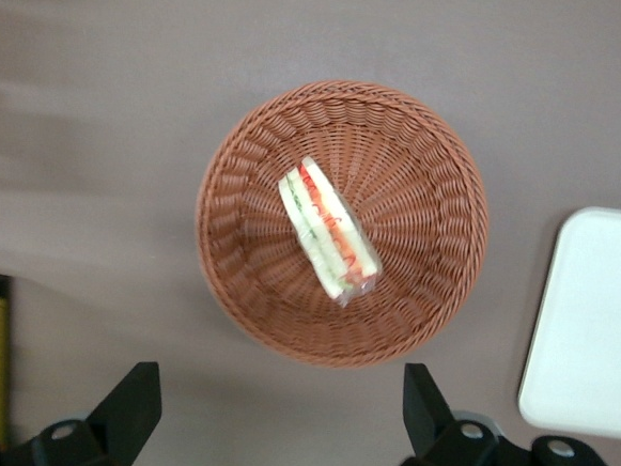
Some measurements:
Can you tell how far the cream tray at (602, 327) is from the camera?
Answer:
approx. 47.5 centimeters
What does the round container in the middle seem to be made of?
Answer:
Woven wicker or rattan
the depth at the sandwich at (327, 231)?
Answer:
approx. 36.9 centimeters
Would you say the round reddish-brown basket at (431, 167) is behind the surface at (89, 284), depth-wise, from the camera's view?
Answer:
no
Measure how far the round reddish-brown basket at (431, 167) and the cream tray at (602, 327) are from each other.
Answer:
approx. 28.2 centimeters
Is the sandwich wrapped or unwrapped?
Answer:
Wrapped in clear film
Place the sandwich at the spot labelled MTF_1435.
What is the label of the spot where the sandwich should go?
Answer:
The sandwich should go to the spot labelled MTF_1435.
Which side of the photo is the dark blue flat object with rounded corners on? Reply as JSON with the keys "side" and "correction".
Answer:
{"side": "right", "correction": "The flat object with rounded corners is white, not dark blue."}
